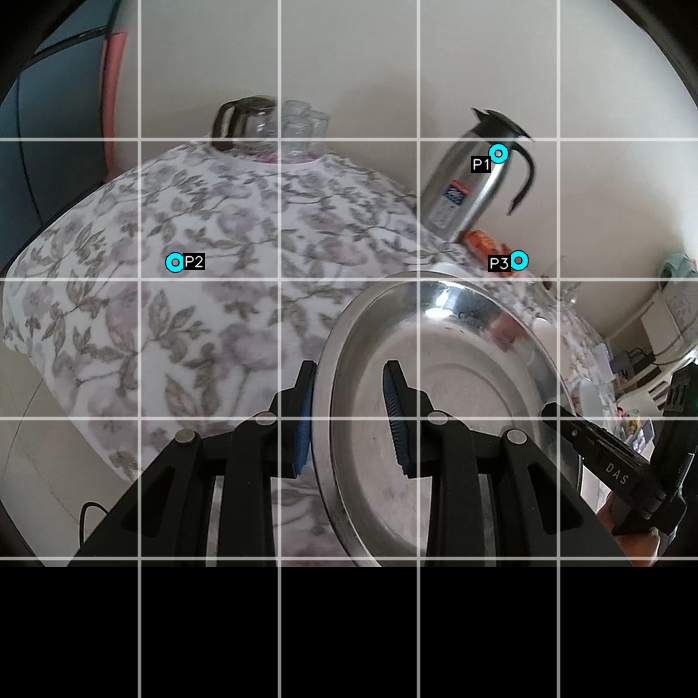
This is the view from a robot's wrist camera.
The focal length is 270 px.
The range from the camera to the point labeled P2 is 26.8 centimetres.
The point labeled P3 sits 48.6 centimetres from the camera.
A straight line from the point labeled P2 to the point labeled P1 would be 52.2 centimetres long.
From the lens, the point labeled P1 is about 36.2 centimetres away.
